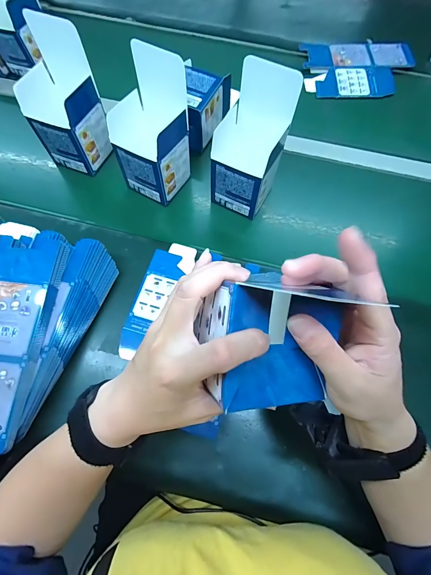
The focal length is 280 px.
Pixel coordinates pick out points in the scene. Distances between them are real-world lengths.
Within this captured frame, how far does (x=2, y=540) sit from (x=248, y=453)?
0.782ft

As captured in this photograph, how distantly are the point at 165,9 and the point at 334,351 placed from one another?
2.733ft

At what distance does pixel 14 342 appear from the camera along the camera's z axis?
31.3 centimetres

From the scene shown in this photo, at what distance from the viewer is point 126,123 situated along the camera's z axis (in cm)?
40.5

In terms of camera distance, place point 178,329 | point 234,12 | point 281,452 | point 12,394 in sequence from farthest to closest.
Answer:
point 234,12, point 281,452, point 12,394, point 178,329

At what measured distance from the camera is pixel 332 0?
0.675 meters

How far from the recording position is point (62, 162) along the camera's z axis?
481 mm

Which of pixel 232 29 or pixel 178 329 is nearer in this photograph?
pixel 178 329

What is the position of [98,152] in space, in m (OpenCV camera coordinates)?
(-0.199, -0.230, 0.471)

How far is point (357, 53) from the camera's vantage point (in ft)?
1.916

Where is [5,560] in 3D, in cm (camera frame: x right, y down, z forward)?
(-15.3, 19.9, 20.3)

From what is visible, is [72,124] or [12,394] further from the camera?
[72,124]

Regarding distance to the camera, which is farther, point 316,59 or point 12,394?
point 316,59

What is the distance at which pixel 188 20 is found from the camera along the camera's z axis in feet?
2.046

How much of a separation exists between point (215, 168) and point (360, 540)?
50.0 cm

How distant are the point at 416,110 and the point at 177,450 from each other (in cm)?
88.6

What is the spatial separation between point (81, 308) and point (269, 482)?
1.037 ft

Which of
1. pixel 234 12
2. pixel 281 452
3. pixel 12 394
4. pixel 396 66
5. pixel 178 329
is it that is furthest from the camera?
pixel 234 12

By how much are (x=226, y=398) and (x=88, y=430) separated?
114mm

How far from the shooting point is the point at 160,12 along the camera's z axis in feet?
2.061

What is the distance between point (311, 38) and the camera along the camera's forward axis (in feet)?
2.080

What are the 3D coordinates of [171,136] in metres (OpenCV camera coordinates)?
(-0.061, -0.212, 0.389)

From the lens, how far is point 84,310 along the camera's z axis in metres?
0.369
